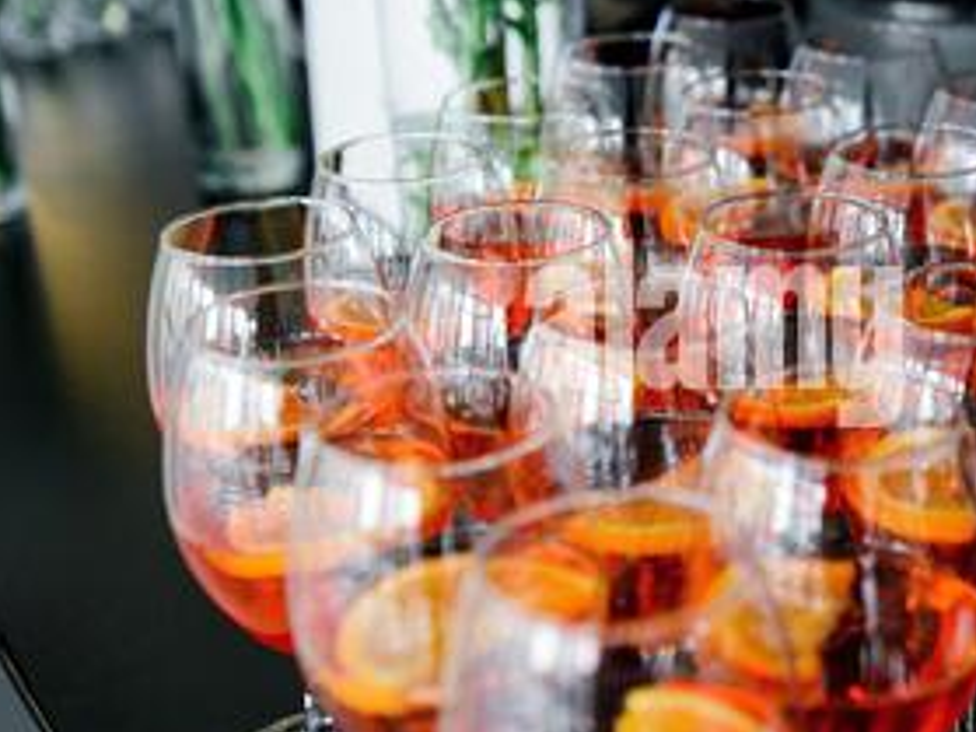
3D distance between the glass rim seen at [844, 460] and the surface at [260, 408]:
17.2 centimetres.
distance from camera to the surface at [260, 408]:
76.1 centimetres.
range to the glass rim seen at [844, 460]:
69.0 centimetres.
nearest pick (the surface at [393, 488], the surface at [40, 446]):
The surface at [393, 488].
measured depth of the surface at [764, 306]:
81.7 centimetres.
